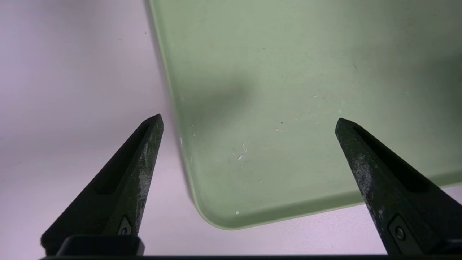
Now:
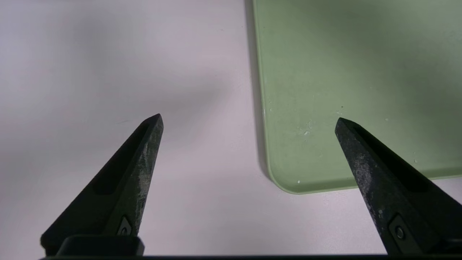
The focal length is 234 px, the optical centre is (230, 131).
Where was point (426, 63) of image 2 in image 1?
[383, 61]
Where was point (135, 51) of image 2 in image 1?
[10, 73]
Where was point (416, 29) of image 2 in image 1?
[369, 18]
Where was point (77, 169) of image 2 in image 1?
out of view
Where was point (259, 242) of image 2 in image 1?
out of view
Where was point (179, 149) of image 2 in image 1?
hidden
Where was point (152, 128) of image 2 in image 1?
on the gripper
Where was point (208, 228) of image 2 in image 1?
out of view
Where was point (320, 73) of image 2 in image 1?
[252, 84]
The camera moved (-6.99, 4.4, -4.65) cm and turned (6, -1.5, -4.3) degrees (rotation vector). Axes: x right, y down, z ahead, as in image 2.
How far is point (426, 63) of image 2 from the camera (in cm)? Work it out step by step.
In image 1: (383, 61)
Lens distortion: small
Without the rotation = (383, 61) rotated by (-6, 1.5, 4.3) degrees = (392, 98)
Shift in y = 98 - 63 = 35 px
Pixels from centre = 98 - 131 = -33 px
Depth = (focal length * move down - pixels from centre * move ahead) / shift = (234 * 4.4 - (-33) * (-4.65)) / 35 = (1029.6 - 153.45) / 35 = 876.15 / 35 = 25.0 cm
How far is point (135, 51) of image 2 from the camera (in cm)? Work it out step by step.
In image 1: (10, 73)
Lens distortion: small
Without the rotation = (10, 73) rotated by (-6, 1.5, 4.3) degrees = (30, 84)
Shift in x = 30 - 135 = -105 px
Pixels from centre = 30 - 230 = -200 px
Depth = (focal length * move right - pixels from centre * move ahead) / shift = (234 * (-6.99) - (-200) * (-4.65)) / (-105) = (-1635.66 - 930) / (-105) = -2565.66 / (-105) = 24.4 cm
